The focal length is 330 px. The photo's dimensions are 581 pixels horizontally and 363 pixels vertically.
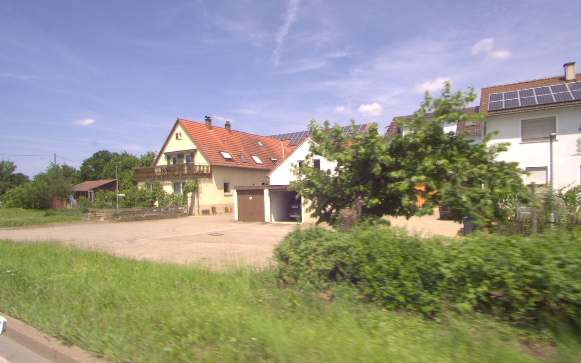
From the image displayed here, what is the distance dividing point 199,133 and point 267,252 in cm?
2534

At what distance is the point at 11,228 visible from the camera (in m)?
18.7

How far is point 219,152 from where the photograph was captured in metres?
33.7

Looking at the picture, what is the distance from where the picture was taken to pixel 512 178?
18.3 ft

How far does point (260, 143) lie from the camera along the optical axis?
4318 cm

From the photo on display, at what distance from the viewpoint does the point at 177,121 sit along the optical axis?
34.1 m

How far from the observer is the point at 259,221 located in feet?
75.8

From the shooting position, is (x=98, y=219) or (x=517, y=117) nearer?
(x=517, y=117)

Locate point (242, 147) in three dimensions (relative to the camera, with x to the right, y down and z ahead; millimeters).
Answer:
(-5561, -3708, 37835)

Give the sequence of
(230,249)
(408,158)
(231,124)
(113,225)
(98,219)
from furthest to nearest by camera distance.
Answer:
(231,124) → (98,219) → (113,225) → (230,249) → (408,158)

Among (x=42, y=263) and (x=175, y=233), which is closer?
(x=42, y=263)

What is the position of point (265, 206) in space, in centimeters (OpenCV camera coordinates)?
(-173, 165, 2258)

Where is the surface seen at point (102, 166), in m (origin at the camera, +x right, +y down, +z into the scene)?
(-45.48, -3.33, 79.98)

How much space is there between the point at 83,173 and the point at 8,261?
8532 centimetres

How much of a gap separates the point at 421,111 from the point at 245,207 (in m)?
18.6

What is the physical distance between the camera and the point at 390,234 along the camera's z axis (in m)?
5.22

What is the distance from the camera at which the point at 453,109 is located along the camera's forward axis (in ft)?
20.1

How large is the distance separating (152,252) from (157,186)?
21.8m

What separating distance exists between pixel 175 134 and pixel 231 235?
21.3m

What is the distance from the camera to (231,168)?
3378 cm

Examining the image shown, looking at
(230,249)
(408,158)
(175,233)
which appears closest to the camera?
(408,158)

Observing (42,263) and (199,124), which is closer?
(42,263)

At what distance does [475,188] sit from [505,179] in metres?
0.52
